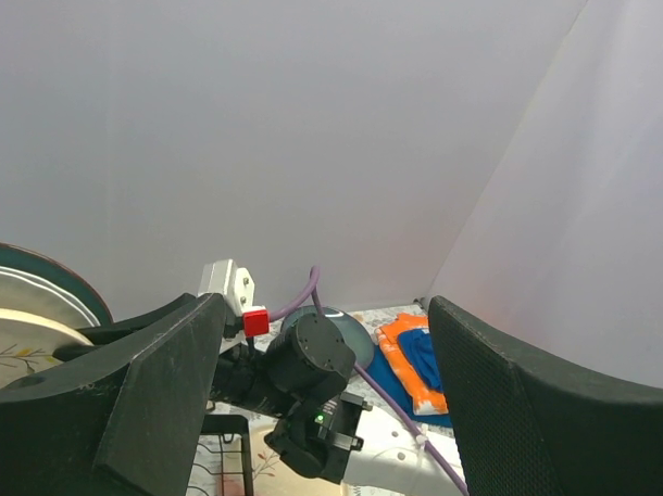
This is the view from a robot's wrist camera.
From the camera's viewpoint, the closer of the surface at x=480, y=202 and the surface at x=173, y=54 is the surface at x=173, y=54.
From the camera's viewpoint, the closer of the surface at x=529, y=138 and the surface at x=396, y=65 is the surface at x=396, y=65.
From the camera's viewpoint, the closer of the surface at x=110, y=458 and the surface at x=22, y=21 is the surface at x=110, y=458.
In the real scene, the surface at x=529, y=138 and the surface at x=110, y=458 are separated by 103.0 cm, point to point.
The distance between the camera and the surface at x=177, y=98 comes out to 64.3 cm.
